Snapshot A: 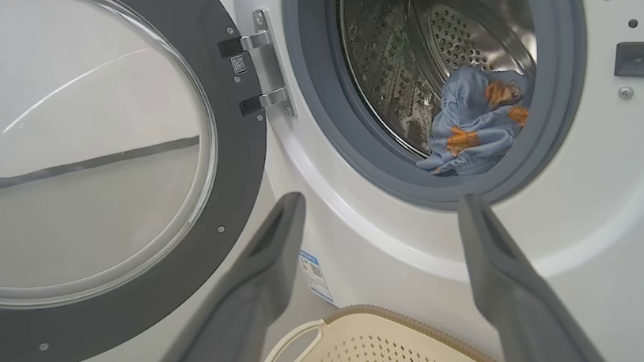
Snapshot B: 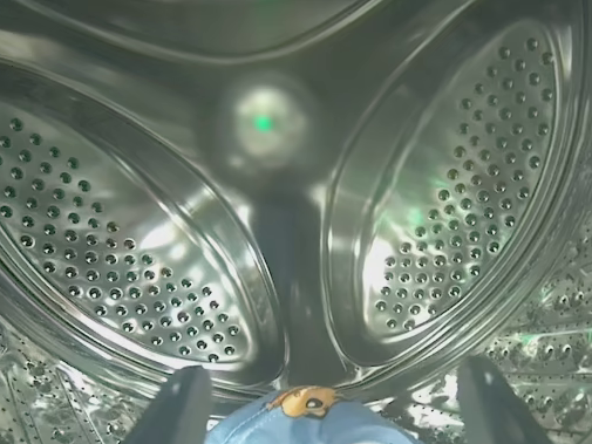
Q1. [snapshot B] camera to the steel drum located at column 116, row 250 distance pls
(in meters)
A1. 0.470

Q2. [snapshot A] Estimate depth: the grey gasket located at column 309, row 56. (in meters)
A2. 0.480

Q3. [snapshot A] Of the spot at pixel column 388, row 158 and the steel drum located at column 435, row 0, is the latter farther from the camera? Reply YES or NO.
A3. YES

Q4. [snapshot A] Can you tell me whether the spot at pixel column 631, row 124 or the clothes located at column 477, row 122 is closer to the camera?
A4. spot at pixel column 631, row 124

